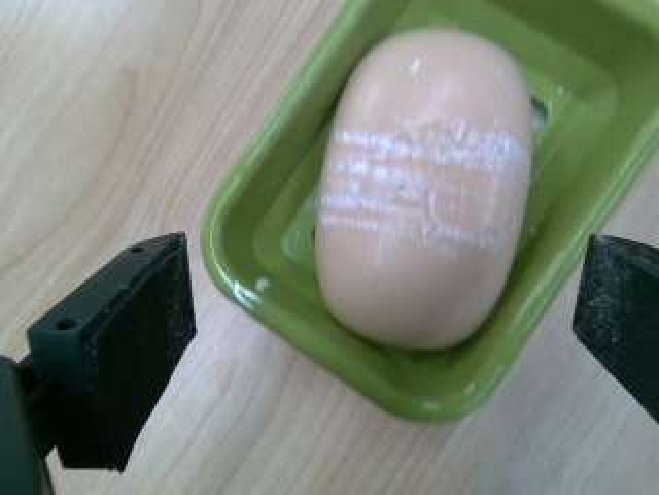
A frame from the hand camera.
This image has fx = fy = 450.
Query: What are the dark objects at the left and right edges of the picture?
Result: The gripper's fingers
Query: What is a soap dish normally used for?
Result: Holding a bar of soap
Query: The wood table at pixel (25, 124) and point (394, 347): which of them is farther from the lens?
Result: the wood table at pixel (25, 124)
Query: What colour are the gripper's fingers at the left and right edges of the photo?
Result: The gripper's fingers are black.
